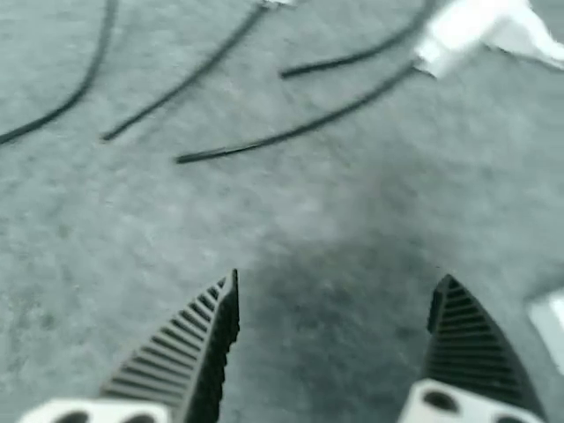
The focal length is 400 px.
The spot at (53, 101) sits 0.195 m from the camera.
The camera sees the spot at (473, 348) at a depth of 0.090 m.
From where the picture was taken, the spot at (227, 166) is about 0.174 m away.
